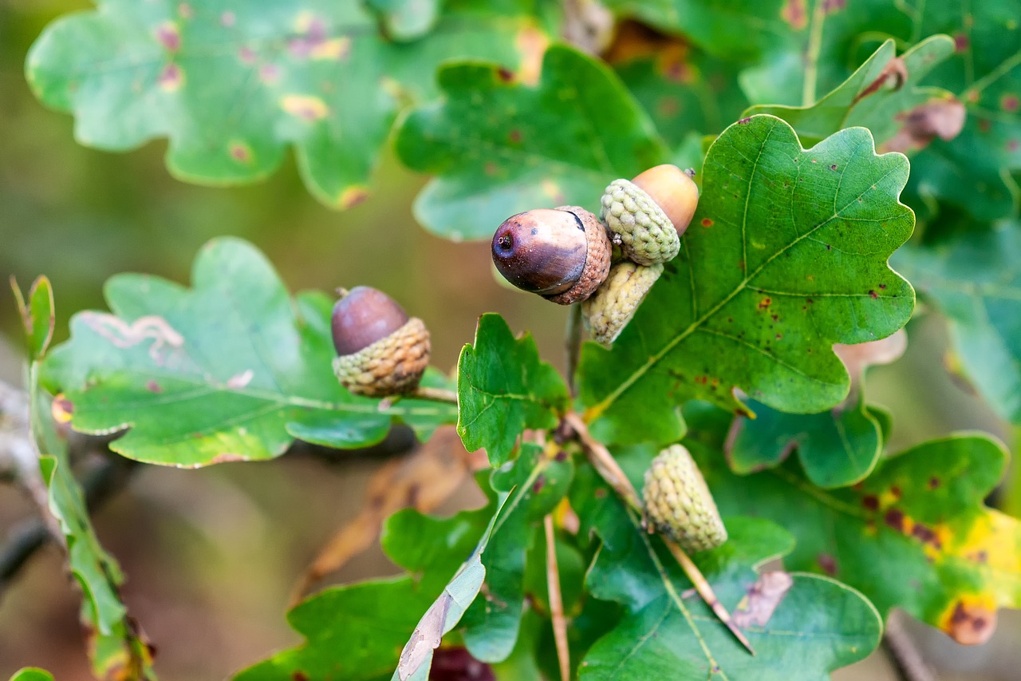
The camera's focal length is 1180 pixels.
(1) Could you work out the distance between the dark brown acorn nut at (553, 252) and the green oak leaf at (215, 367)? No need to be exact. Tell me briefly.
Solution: Roughly 9 centimeters.
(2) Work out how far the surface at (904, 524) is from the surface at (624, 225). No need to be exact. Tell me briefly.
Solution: Best guess: 10 centimeters.
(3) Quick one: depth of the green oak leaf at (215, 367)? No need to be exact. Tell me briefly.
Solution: Estimated at 25 centimeters.
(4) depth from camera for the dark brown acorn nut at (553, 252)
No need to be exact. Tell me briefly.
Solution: 19 centimeters.
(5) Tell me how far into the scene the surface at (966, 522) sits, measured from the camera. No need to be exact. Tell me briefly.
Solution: Looks like 24 centimeters.
